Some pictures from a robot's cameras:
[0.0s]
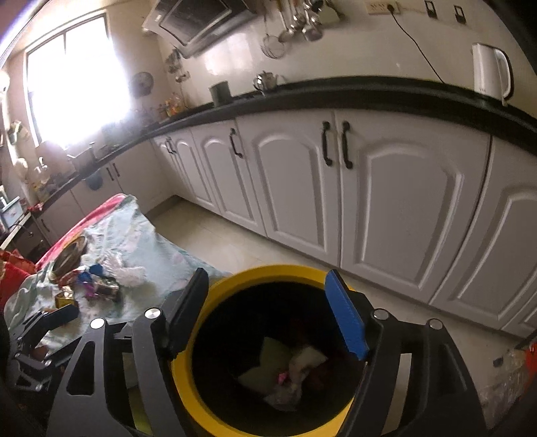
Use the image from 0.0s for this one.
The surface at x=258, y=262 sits 104.5 centimeters from the camera.
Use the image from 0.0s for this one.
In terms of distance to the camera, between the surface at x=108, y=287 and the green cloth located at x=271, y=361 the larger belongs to the green cloth located at x=271, y=361.
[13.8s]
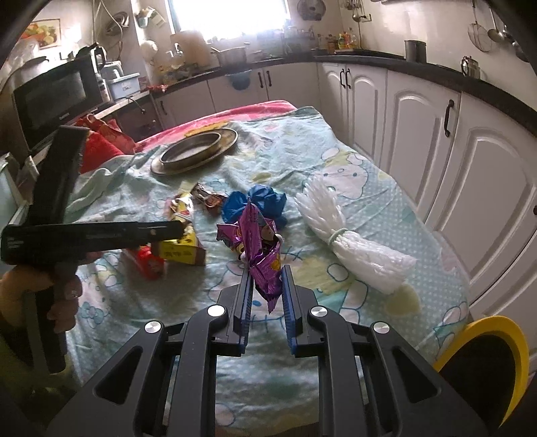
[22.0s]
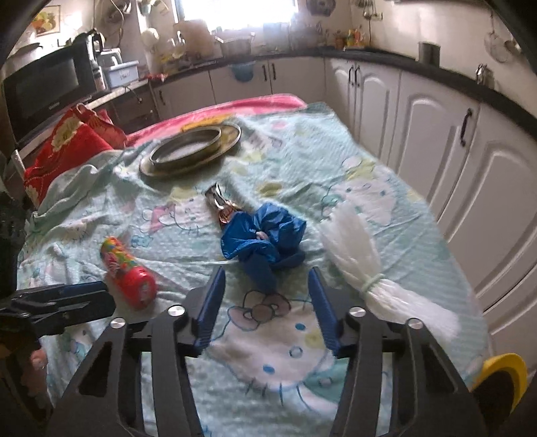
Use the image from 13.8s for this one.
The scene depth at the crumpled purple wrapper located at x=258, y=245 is 11.2 centimeters.
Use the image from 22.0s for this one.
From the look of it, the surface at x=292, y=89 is 127.3 centimeters from the camera.
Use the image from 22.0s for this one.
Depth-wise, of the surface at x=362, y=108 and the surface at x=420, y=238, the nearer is the surface at x=420, y=238.
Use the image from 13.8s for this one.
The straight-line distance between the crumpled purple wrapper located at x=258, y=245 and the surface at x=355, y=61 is 114.1 centimeters.
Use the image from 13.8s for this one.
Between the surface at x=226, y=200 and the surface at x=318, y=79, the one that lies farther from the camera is the surface at x=318, y=79.
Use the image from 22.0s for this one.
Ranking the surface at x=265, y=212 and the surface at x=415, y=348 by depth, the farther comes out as the surface at x=265, y=212.
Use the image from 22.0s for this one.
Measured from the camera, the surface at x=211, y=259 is 18.1 centimeters away.
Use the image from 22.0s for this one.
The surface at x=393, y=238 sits 16.9 centimeters from the camera.
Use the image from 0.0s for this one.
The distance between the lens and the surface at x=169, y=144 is 124.2 centimeters.
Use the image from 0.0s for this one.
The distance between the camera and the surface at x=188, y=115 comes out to 113.7 centimeters.
